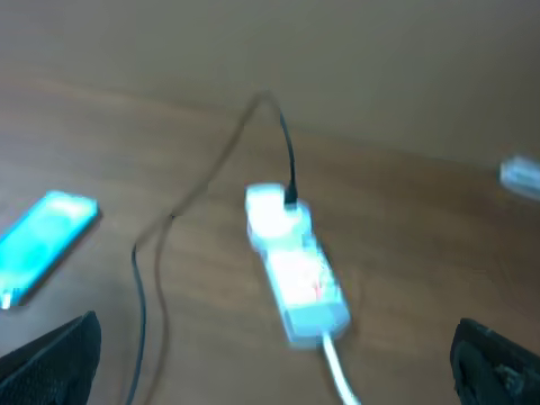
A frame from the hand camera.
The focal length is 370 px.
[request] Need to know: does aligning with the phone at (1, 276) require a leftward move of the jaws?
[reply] yep
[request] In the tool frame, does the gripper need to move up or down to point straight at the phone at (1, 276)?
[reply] down
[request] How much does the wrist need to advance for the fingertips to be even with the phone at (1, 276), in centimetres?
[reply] approximately 21.8 centimetres
